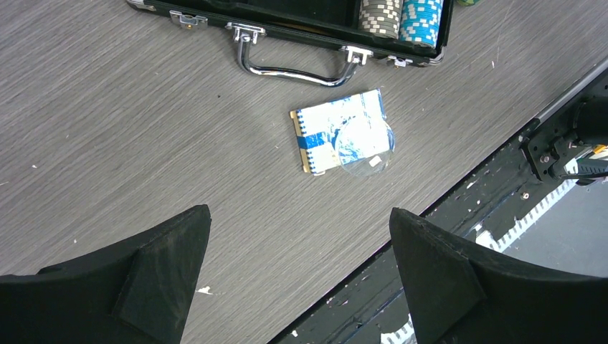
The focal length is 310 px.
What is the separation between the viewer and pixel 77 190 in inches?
10.75

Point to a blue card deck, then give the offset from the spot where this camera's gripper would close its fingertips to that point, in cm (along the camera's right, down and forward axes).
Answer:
[340,140], offset (4.0, -5.1, 15.9)

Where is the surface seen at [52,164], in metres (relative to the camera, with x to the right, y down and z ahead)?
(-0.217, -0.007, 0.264)

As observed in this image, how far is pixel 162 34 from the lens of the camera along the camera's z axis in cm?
27.1

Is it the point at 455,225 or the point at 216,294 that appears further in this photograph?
the point at 455,225

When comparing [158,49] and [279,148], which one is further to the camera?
[279,148]

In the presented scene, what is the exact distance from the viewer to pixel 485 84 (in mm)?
379

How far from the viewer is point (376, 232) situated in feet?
1.21

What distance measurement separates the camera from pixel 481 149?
0.39 m

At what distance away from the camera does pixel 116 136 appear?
10.81 inches

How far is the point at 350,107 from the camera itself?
31.0 cm

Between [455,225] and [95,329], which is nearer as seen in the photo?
[95,329]

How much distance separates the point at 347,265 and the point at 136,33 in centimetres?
31.8

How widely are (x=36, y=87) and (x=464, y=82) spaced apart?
1.409ft

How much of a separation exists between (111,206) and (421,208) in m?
0.34

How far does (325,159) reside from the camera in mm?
311

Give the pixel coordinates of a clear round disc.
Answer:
(366, 147)

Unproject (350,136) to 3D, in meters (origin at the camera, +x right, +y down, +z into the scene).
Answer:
(0.046, -0.036, 0.311)

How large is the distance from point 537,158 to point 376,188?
0.23m
